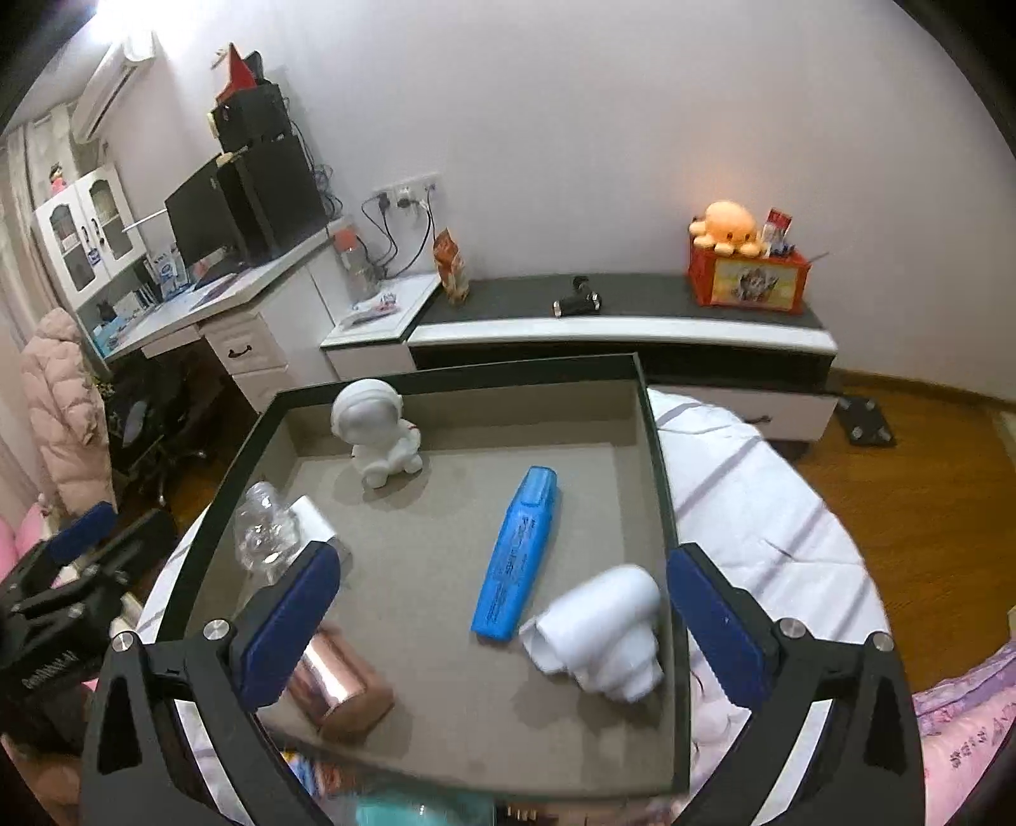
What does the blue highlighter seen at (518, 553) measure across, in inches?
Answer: 1.0 in
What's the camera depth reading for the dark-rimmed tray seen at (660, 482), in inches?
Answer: 6.9 in
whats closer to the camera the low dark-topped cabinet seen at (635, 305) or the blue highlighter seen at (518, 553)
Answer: The blue highlighter
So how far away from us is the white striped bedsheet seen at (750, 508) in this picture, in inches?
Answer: 7.8 in
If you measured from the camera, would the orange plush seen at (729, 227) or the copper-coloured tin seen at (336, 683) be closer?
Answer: The copper-coloured tin
